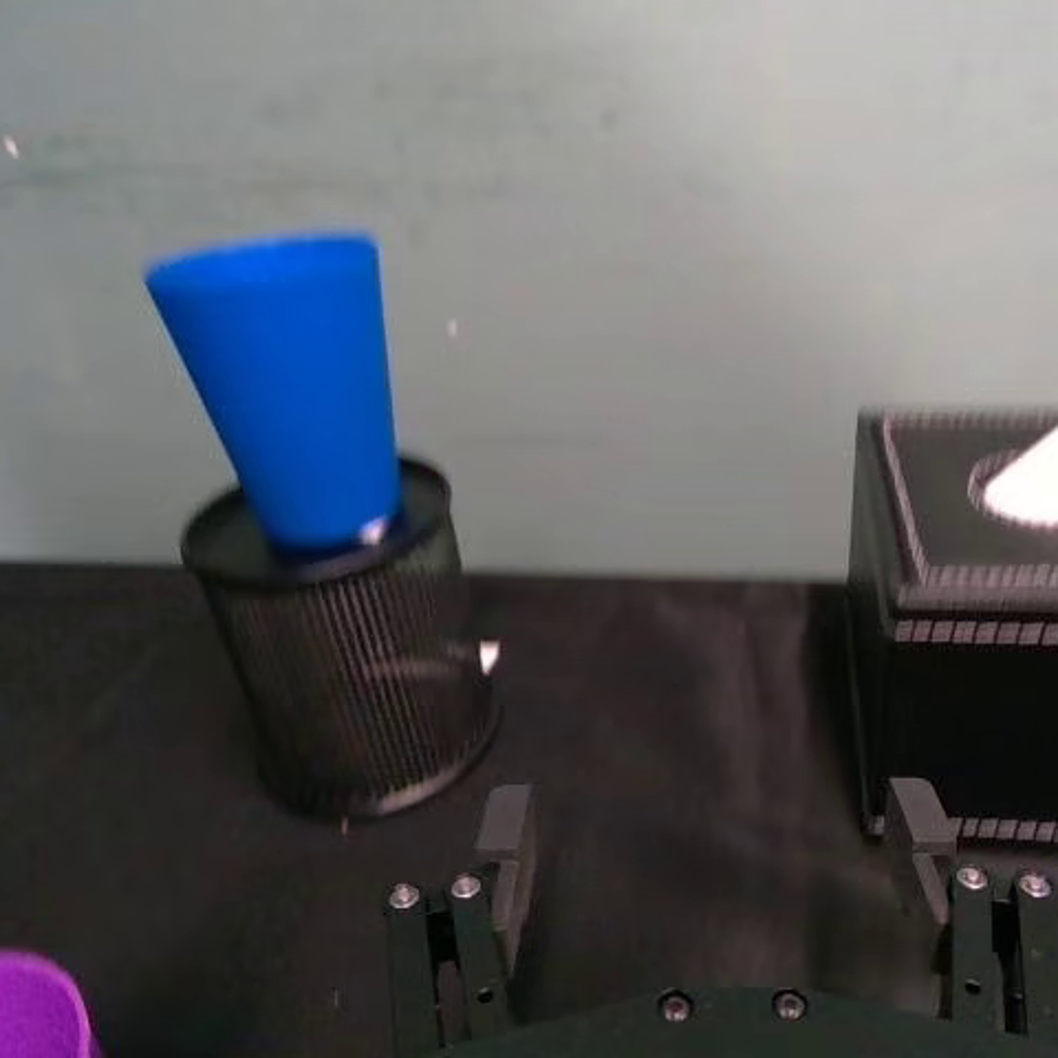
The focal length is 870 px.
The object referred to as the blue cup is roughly 9.6 cm long.
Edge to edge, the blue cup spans 5.0 cm.
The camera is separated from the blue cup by 22.2 cm.
